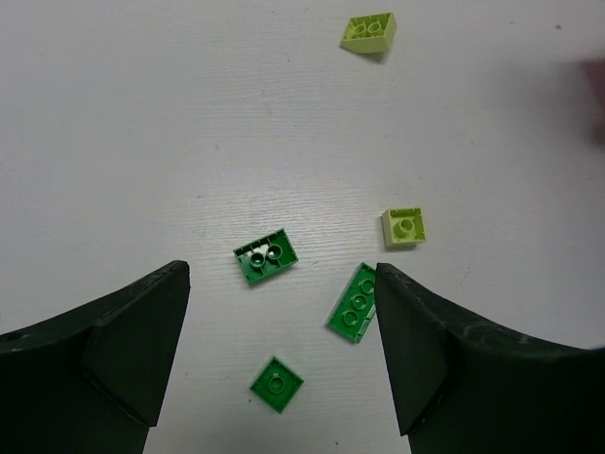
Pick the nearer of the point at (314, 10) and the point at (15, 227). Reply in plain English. The point at (15, 227) sits closer.
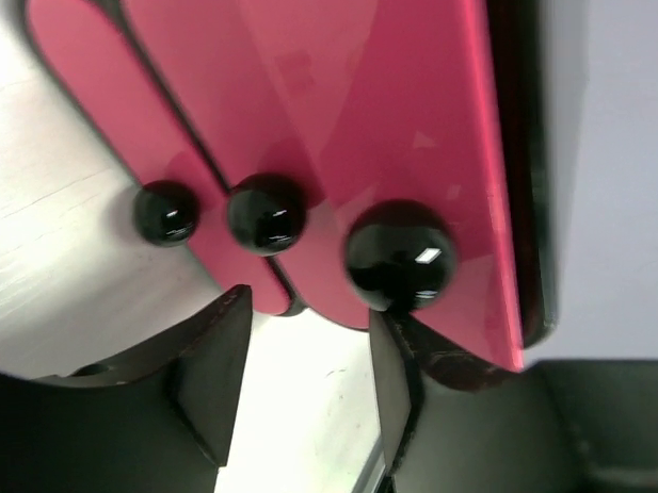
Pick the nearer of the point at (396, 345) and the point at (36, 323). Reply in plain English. The point at (396, 345) sits closer.
